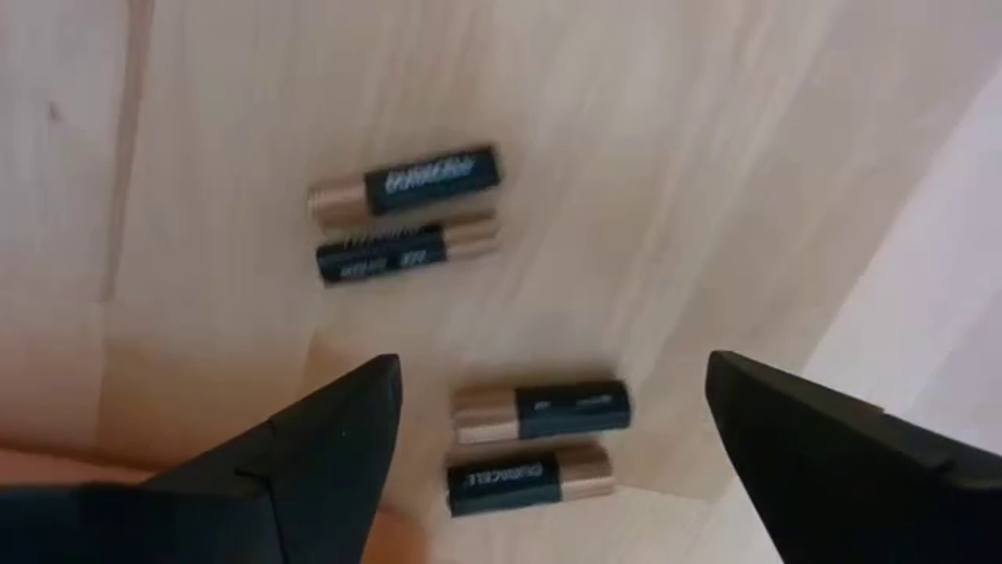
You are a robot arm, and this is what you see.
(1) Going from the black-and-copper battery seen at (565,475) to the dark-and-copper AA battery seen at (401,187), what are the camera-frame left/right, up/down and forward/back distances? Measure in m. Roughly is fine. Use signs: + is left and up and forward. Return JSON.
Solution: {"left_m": 0.04, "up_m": 0.07, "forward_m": -0.03}
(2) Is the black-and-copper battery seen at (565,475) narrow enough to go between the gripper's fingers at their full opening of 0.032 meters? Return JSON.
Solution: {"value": true}
